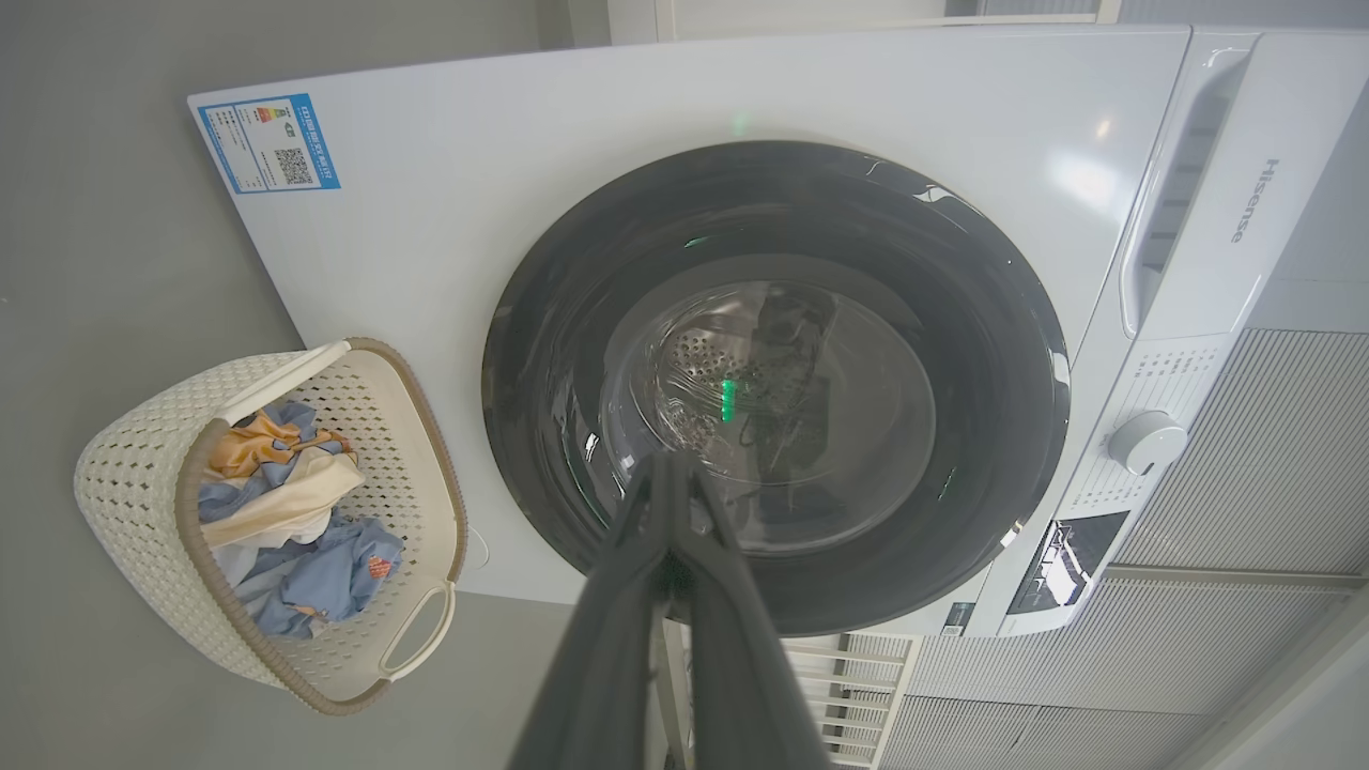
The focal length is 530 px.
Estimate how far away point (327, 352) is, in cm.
38.1
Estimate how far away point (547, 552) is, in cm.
60.4
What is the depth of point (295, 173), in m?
0.391
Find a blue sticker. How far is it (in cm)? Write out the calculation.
Pixel: (263, 129)
Opposite edges: (262, 99), (274, 190)
Span in pixels = √((274 - 262)² + (190 - 99)²) = 92 px
Actual span ≈ 6.5 cm
Depth = focal length · actual span / span in pixels = 530 · 6.5 / 92 = 37.4 cm
